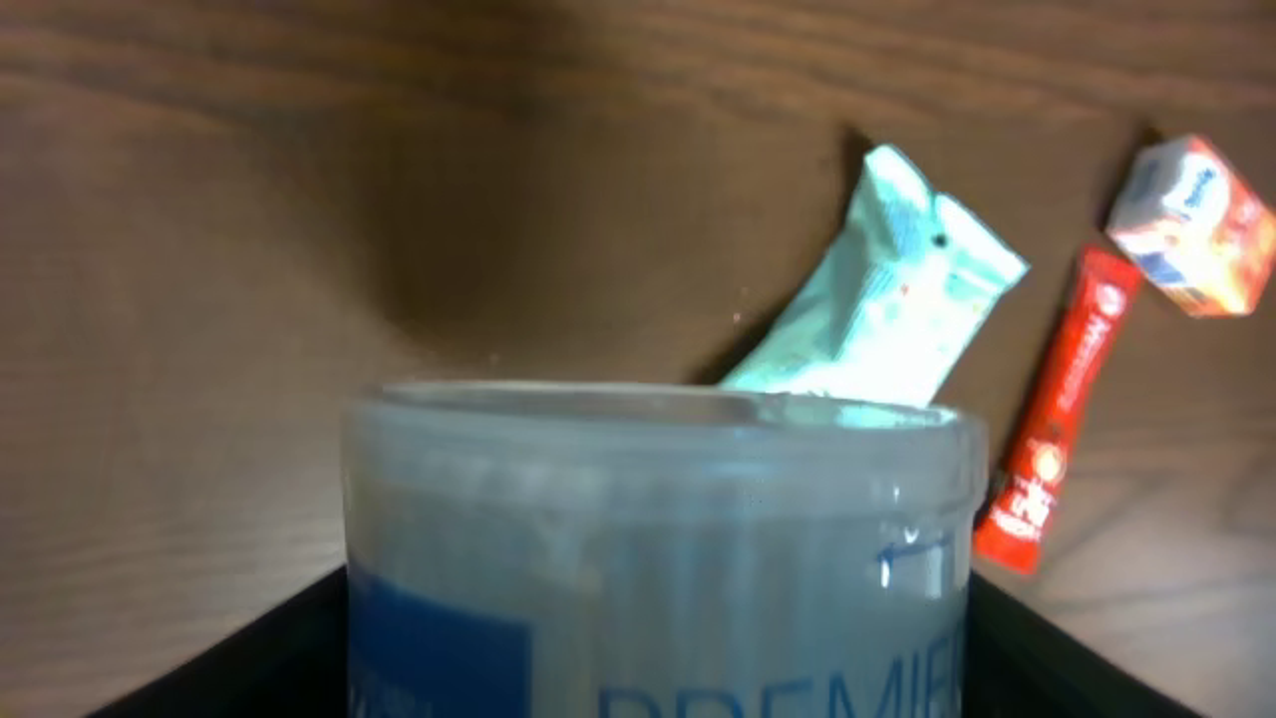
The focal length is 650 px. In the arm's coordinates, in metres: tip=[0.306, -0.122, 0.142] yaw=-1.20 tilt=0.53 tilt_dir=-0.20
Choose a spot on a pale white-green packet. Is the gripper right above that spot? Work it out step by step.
Pale white-green packet: pixel (884, 318)
Spot straight below the gripper: (636, 588)
Offset right in the picture ≈ 0.127 m
Offset up in the picture ≈ 0.048 m
Picture right, in the arm's axes = (cos(yaw), sin(yaw)) = (cos(-1.20), sin(-1.20)) = (0.362, -0.932)
Picture up, in the arm's axes = (-sin(yaw), cos(yaw)) = (0.932, 0.362)
Move = offset right * picture right + offset up * picture up = 0.127 * (0.362, -0.932) + 0.048 * (0.932, 0.362) = (0.091, -0.101) m
Goal = tip + move = (0.306, -0.122) + (0.091, -0.101) = (0.397, -0.223) m
Length of the move = sqrt(0.091^2 + (-0.101)^2) = 0.136 m
Lined up (within 0.02 m)? 0.136 >= 0.02, so no
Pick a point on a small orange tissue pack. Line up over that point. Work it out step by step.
Small orange tissue pack: pixel (1189, 222)
Spot straight below the gripper: (636, 588)
Offset right in the picture ≈ 0.286 m
Offset up in the picture ≈ 0.095 m
Picture right, in the arm's axes = (cos(yaw), sin(yaw)) = (cos(-1.20), sin(-1.20)) = (0.362, -0.932)
Picture up, in the arm's axes = (-sin(yaw), cos(yaw)) = (0.932, 0.362)
Move = offset right * picture right + offset up * picture up = 0.286 * (0.362, -0.932) + 0.095 * (0.932, 0.362) = (0.192, -0.232) m
Goal = tip + move = (0.306, -0.122) + (0.192, -0.232) = (0.498, -0.354) m
Length of the move = sqrt(0.192^2 + (-0.232)^2) = 0.301 m
Lined up already (within 0.02 m)? 0.301 >= 0.02, so no
